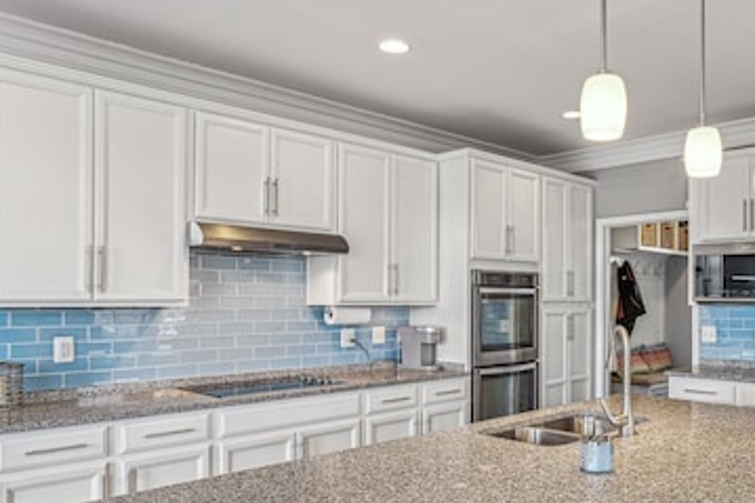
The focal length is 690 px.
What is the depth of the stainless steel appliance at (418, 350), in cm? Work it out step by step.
Edge pixels: (399, 337), (443, 337)
Actual size ≈ 27.8 cm
Size in pixels = 443 - 399 = 44 px
Depth = focal length · actual size / size in pixels = 690 · 27.8 / 44 = 436.0 cm
